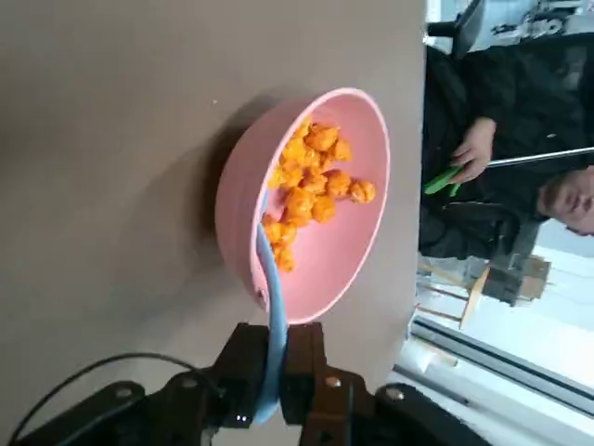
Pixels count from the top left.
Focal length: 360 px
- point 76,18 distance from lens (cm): 12.7
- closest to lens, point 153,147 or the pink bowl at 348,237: point 153,147
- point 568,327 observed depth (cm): 335.9
